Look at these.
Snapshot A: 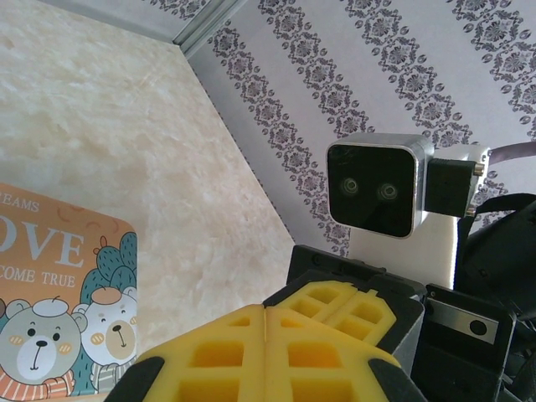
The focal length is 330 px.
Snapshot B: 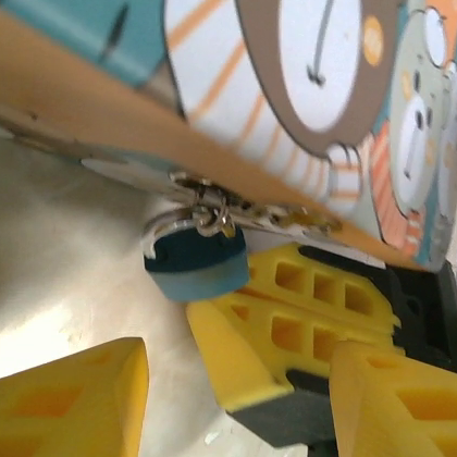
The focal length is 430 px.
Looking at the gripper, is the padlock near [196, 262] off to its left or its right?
left
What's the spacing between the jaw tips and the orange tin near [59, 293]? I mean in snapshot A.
17.7 cm
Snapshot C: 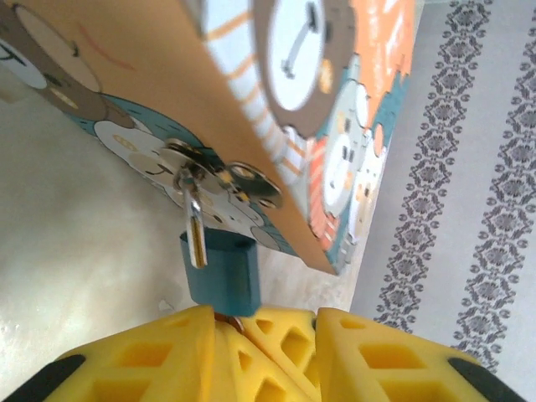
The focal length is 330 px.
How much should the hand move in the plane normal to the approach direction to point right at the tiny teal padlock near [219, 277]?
left by 1.4 cm; up by 0.8 cm
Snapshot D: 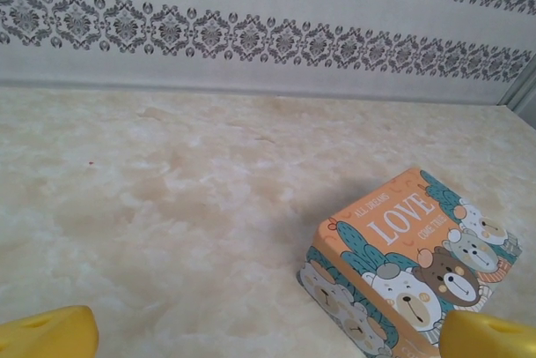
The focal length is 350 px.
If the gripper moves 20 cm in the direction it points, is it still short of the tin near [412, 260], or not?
no
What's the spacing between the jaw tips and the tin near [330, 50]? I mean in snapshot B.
6.6 cm
